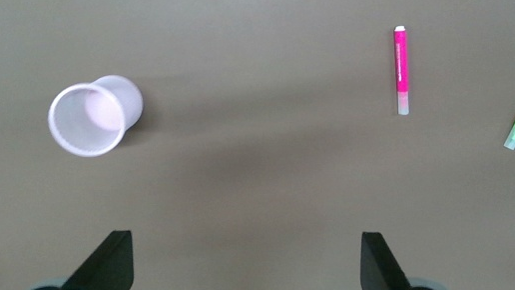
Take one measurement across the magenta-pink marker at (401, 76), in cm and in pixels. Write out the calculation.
Real span ≈ 13.3 cm
Edges: (399, 26), (403, 114)
Span in the image = √((403 − 399)² + (114 − 26)²) = 88 px
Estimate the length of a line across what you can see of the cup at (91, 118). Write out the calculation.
Real span ≈ 12.1 cm
Edges: (50, 130), (142, 104)
Span in the image = √((142 − 50)² + (130 − 104)²) = 96 px
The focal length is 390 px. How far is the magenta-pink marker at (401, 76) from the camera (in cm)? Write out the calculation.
Distance = focal length × real span / span in the image = 390 × 13.3 / 88 = 58.9 cm
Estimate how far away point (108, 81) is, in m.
0.523
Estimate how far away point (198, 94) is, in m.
0.565
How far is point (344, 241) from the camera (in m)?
0.631
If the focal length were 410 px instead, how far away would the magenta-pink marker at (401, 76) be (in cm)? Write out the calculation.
Distance = focal length × real span / span in the image = 410 × 13.3 / 88 = 62.0 cm
